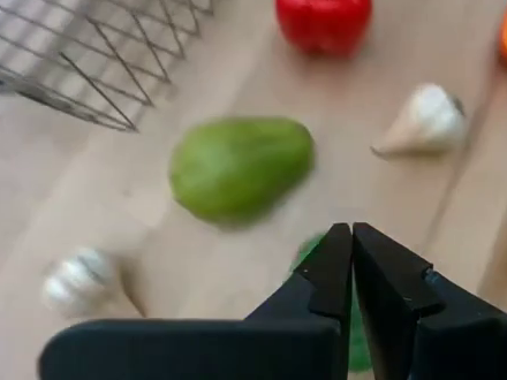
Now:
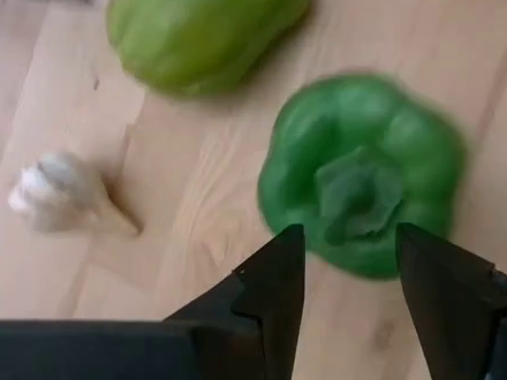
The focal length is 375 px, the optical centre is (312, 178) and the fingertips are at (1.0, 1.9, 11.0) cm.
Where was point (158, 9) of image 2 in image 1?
[216, 163]
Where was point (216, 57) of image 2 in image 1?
[249, 198]
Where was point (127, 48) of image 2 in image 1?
[187, 185]
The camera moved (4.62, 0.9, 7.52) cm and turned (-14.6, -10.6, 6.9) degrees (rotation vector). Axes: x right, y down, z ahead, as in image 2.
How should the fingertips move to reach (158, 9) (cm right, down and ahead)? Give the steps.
Same point in image 1: (216, 163)
Lens distortion: small
Corrected for the turn = (216, 163) rotated by (14.6, 10.6, -6.9) degrees = (278, 74)
Disparity in x = 278 - 158 = 120 px
Pixels from centre = 278 - 312 = -34 px
Depth = (focal length * move right - pixels from centre * move ahead) / disparity = (375 * 4.62 - (-34) * 7.52) / 120 = (1732.5 - (-255.68)) / 120 = 1988.18 / 120 = 16.6 cm
Right of the camera = (x - centre x) * depth / focal length = (158 - 312) * 16.6 / 375 = -6.8 cm
Down from the camera = (y - centre y) * depth / focal length = (9 - 178) * 16.6 / 375 = -7.5 cm
From the fingertips = (right, down, depth) - fingertips = (-6.8, -7.5, 16.6) - (1.0, 1.9, 11.0) = (-7.8, -9.4, 5.6) cm
Between the fingers? no
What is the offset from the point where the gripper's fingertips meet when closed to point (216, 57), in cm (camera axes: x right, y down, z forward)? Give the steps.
Same point in image 1: (249, 198)
Lens distortion: small
Corrected for the turn = (249, 198) rotated by (14.6, 10.6, -6.9) degrees = (316, 105)
Disparity in x = 316 - 216 = 100 px
Pixels from centre = 316 - 312 = 4 px
Depth = (focal length * move right - pixels from centre * move ahead) / disparity = (375 * 4.62 - 4 * 7.52) / 100 = (1732.5 - 30.08) / 100 = 1702.42 / 100 = 17.0 cm
Right of the camera = (x - centre x) * depth / focal length = (216 - 312) * 17.0 / 375 = -4.4 cm
Down from the camera = (y - centre y) * depth / focal length = (57 - 178) * 17.0 / 375 = -5.5 cm
From the fingertips = (right, down, depth) - fingertips = (-4.4, -5.5, 17.0) - (1.0, 1.9, 11.0) = (-5.4, -7.4, 6.0) cm
Between the fingers? no
